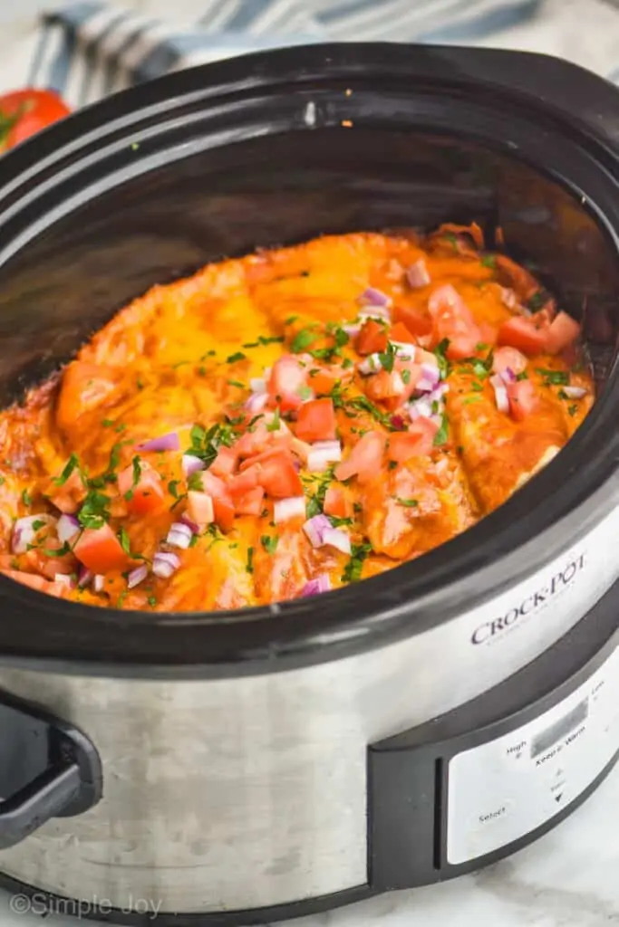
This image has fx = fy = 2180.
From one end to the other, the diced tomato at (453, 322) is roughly 3 centimetres.
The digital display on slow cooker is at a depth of 76 centimetres.
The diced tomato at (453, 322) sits 88 centimetres from the camera.
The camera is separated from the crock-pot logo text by 71 centimetres.
